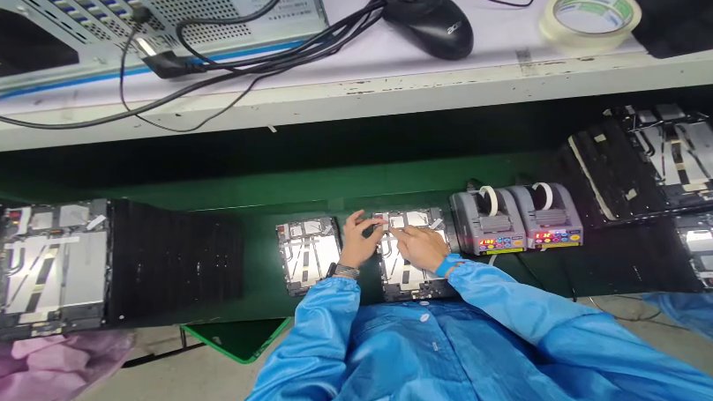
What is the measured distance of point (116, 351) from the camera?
38.25 inches

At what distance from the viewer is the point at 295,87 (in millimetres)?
339

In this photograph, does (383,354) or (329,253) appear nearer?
(383,354)

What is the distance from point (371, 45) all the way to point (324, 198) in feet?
1.69

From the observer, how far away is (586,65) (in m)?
0.29

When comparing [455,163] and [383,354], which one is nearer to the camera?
[383,354]

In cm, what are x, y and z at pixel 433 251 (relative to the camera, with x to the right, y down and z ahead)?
(13.9, 12.3, 47.5)

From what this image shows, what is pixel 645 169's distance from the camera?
412mm

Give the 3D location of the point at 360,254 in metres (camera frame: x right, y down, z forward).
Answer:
(0.010, 0.140, 0.523)

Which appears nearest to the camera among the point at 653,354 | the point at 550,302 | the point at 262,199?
the point at 653,354

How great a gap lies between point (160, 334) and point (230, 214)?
136.4cm

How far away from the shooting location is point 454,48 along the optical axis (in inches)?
12.34

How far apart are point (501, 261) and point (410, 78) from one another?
1.917ft

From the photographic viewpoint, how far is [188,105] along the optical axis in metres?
0.35

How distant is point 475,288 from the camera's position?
39.9cm

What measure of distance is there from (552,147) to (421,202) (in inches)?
13.41

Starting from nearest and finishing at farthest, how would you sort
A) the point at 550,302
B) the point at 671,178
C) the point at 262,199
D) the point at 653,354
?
the point at 653,354
the point at 550,302
the point at 671,178
the point at 262,199

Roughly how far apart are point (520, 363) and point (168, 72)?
559 millimetres

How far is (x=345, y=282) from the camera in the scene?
47.5cm

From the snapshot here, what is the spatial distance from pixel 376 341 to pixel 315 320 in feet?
0.35

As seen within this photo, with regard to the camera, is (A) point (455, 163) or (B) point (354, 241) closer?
(B) point (354, 241)

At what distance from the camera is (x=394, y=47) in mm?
338

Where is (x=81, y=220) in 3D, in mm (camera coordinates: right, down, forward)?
(-404, 44, 454)
